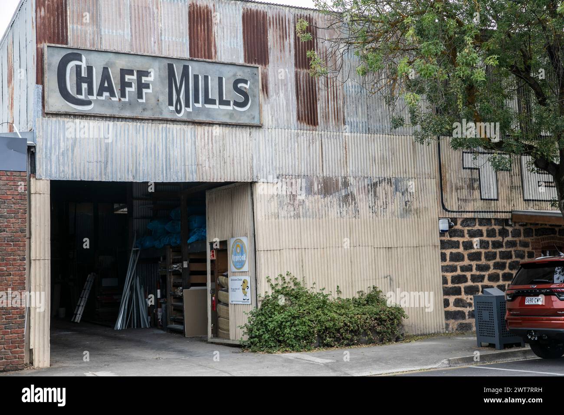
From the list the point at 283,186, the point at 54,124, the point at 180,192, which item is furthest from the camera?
the point at 180,192

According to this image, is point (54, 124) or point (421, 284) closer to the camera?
point (54, 124)

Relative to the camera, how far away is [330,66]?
1524cm

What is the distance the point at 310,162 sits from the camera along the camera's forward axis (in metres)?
14.7

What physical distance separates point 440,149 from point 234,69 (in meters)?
6.05

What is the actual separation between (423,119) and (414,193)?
1890mm

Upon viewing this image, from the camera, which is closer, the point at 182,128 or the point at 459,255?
the point at 182,128

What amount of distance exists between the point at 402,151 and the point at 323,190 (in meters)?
2.62

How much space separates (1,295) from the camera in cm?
1149

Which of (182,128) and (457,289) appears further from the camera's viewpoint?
(457,289)

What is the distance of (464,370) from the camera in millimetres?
10516

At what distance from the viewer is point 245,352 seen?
13.4 metres

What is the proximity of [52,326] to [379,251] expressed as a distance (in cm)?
1232

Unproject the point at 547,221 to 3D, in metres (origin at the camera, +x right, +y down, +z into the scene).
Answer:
(7.11, 0.38, 16.73)

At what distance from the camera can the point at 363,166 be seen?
15.4 m

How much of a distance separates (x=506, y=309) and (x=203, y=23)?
869 centimetres

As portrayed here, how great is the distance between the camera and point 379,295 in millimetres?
15062

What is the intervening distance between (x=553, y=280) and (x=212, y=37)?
28.2 ft

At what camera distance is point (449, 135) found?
1667 centimetres

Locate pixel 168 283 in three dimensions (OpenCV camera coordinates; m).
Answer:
(-3.36, 2.25, 18.47)

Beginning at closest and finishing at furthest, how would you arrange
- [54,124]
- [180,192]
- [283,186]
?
[54,124]
[283,186]
[180,192]

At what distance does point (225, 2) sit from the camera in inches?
556

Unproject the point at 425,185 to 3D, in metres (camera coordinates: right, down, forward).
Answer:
(3.73, -0.58, 16.22)
